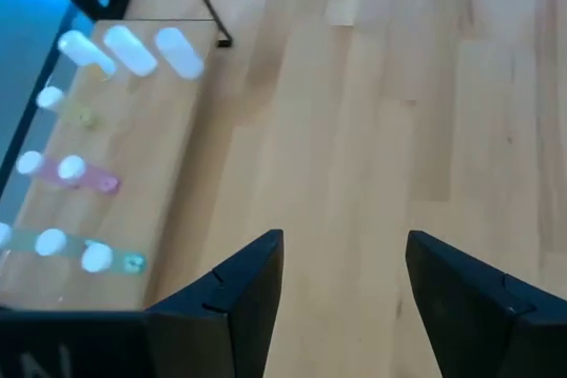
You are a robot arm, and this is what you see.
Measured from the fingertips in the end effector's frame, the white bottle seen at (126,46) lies 9.4 in left, 3.2 in up and 13.7 in forward.
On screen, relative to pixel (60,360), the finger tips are higher.
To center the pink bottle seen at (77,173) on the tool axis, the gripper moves 10.1 in left and 1.8 in down.
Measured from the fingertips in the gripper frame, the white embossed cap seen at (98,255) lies 8.5 in left, 4.4 in down and 7.2 in forward.
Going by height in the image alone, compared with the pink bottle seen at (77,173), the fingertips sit lower.
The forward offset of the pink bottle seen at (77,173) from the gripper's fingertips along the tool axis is 9.4 in.
